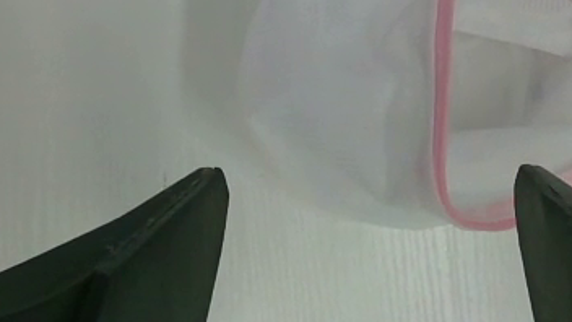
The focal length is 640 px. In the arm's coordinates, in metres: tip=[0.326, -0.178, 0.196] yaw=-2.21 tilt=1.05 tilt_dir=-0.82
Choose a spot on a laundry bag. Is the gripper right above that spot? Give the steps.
Laundry bag: at (423, 60)
Spot straight below the gripper: (269, 191)
Gap right in the picture ≈ 0.041 m
Gap up in the picture ≈ 0.047 m
Picture right, in the arm's axes = (cos(yaw), sin(yaw)) = (cos(-2.21), sin(-2.21)) = (-0.597, -0.803)
Picture up, in the arm's axes = (-sin(yaw), cos(yaw)) = (0.803, -0.597)
Move = gap right × picture right + gap up × picture up = 0.041 × (-0.597, -0.803) + 0.047 × (0.803, -0.597) = (0.013, -0.061) m
Target = tip + move = (0.326, -0.178) + (0.013, -0.061) = (0.339, -0.239) m
Length of the move = √(0.013² + (-0.061)²) = 0.062 m
Lined up (within 0.02 m)? 0.062 ≥ 0.02, so no
